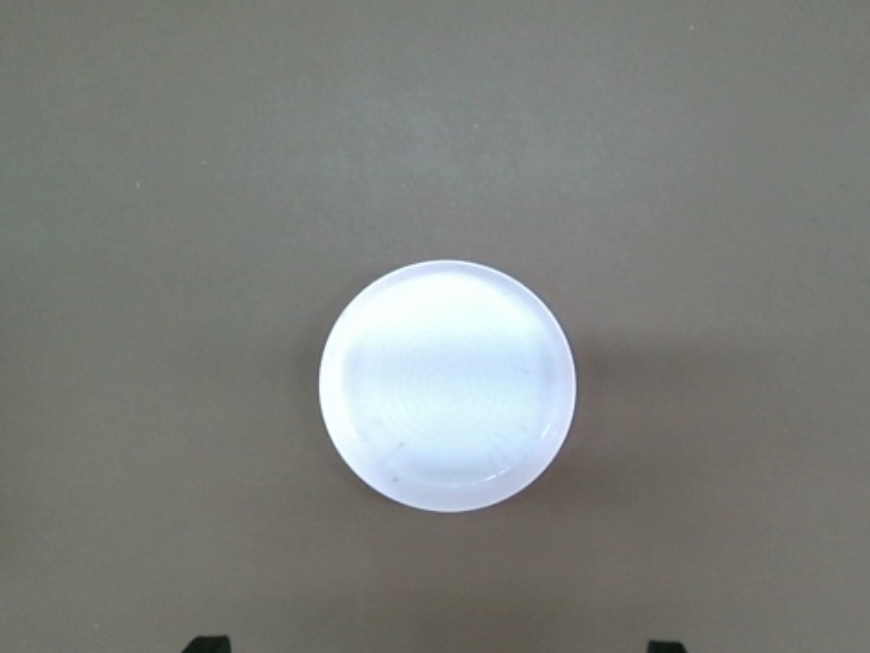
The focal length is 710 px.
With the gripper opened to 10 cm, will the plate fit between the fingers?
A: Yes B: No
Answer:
B
